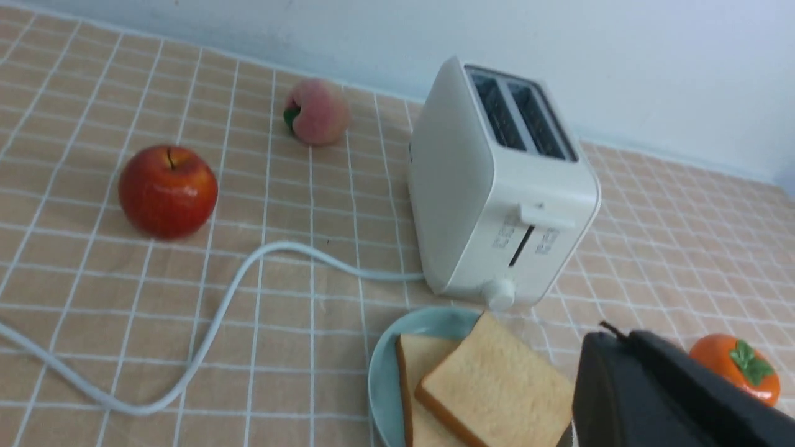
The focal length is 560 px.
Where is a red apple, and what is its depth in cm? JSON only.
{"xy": [166, 180], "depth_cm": 46.5}
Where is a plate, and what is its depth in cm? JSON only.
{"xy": [435, 321], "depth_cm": 53.6}
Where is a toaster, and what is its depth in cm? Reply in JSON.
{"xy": [506, 191], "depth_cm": 46.3}
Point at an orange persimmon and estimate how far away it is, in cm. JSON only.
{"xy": [722, 351], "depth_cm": 55.9}
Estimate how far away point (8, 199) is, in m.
0.481
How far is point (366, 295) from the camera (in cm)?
55.5
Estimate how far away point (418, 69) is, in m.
0.818
